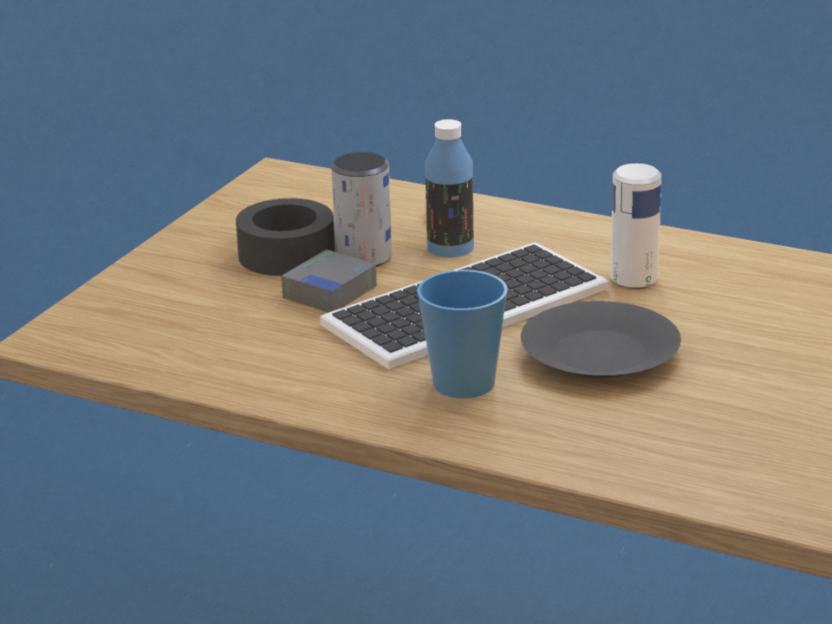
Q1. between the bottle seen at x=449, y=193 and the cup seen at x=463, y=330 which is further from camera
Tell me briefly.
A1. It's the bottle.

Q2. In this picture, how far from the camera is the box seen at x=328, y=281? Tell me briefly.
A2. 2.12 meters from the camera.

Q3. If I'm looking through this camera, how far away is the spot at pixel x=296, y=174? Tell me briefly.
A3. It's 2.47 meters away.

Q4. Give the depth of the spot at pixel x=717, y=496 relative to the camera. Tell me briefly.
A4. It's roughly 1.77 meters from the lens.

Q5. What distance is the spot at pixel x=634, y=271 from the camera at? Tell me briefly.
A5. I'd estimate 2.14 meters.

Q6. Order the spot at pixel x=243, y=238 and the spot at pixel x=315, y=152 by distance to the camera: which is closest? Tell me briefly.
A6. The spot at pixel x=243, y=238 is closer to the camera.

